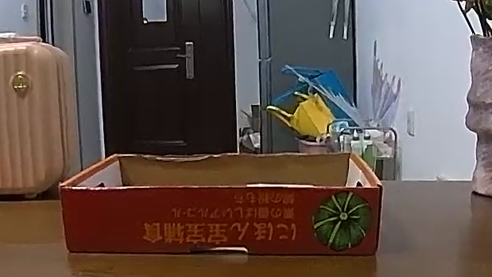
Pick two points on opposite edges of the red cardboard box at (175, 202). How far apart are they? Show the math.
Real size ≈ 32.5 cm
Edges: (60, 201), (381, 204)
Size in the image = √((381 - 60)² + (204 - 201)²) = 321 px
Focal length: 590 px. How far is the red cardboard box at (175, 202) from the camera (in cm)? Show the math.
Distance from the camera = focal length × real size / size in the image = 590 × 32.5 / 321 = 59.7 cm
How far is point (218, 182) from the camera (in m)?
0.805
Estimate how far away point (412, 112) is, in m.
2.081
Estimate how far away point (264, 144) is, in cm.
360.1
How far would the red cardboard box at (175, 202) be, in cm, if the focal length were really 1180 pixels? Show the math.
Distance from the camera = focal length × real size / size in the image = 1180 × 32.5 / 321 = 119.5 cm
